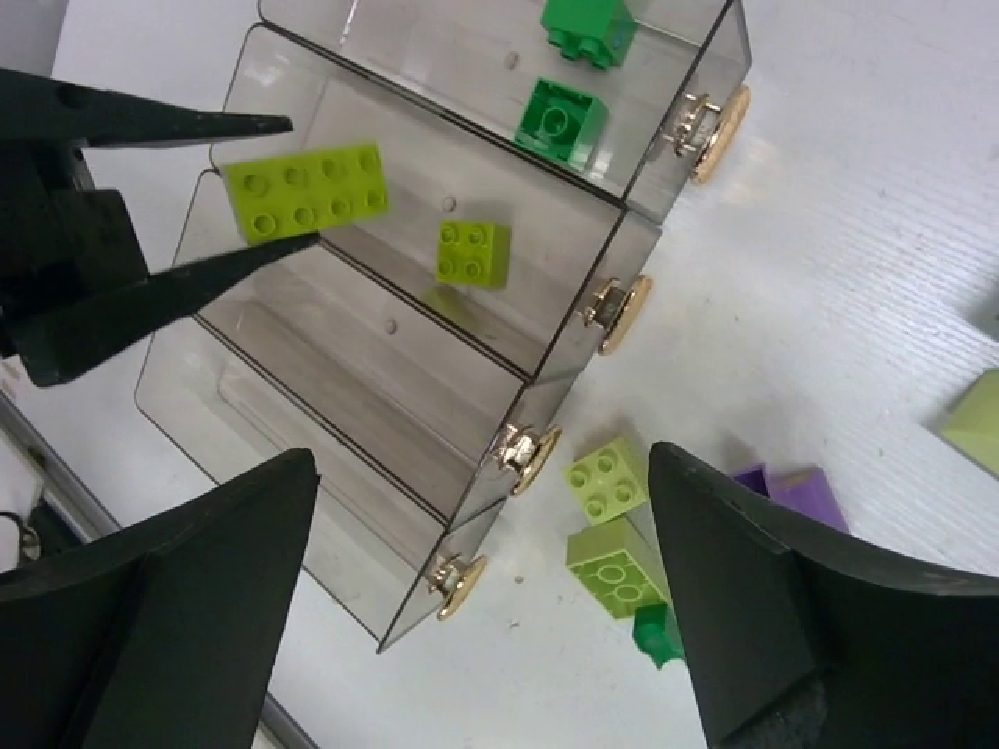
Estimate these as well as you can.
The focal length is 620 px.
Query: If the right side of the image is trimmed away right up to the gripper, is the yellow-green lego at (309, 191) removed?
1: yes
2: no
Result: 2
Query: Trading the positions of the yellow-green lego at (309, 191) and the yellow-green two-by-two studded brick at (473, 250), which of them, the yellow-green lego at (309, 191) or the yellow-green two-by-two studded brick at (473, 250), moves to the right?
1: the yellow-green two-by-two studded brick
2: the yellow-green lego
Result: 2
